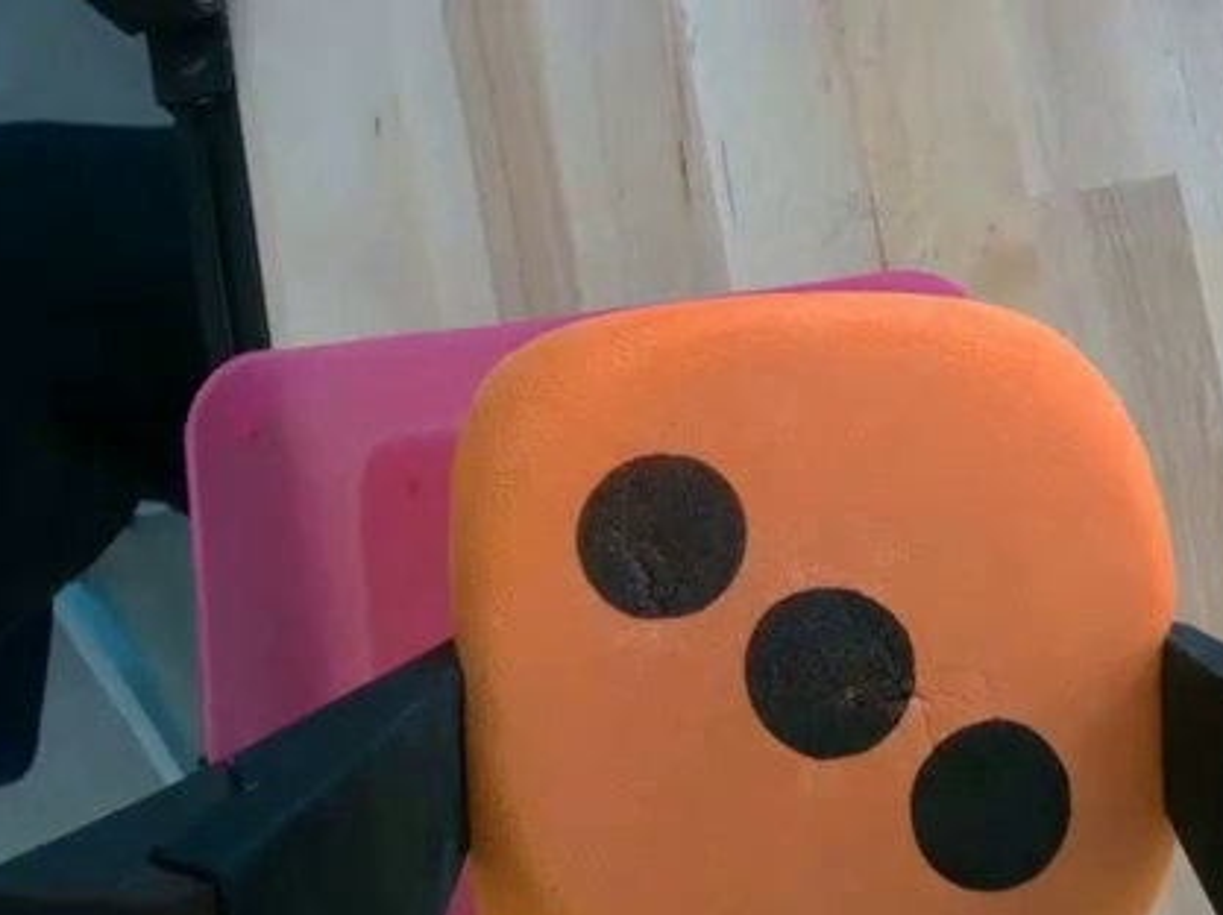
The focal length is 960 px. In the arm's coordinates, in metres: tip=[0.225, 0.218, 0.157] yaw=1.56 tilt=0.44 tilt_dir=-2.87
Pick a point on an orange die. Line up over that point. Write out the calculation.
Orange die: pixel (810, 734)
Spot straight below the gripper: (839, 682)
Error right in the picture: about -0.002 m
Error up in the picture: about -0.003 m
Picture right, in the arm's axes = (cos(yaw), sin(yaw)) = (cos(1.56), sin(1.56)) = (0.011, 1.000)
Picture up, in the arm's axes = (-sin(yaw), cos(yaw)) = (-1.000, 0.011)
Move = error right * picture right + error up * picture up = -0.002 * (0.011, 1.000) + (-0.003) * (-1.000, 0.011) = (0.003, -0.002) m
Goal = tip + move = (0.225, 0.218) + (0.003, -0.002) = (0.228, 0.216) m
Length of the move = sqrt(0.003^2 + (-0.002)^2) = 0.004 m
Lined up already (within 0.02 m)? 0.004 < 0.02, so yes
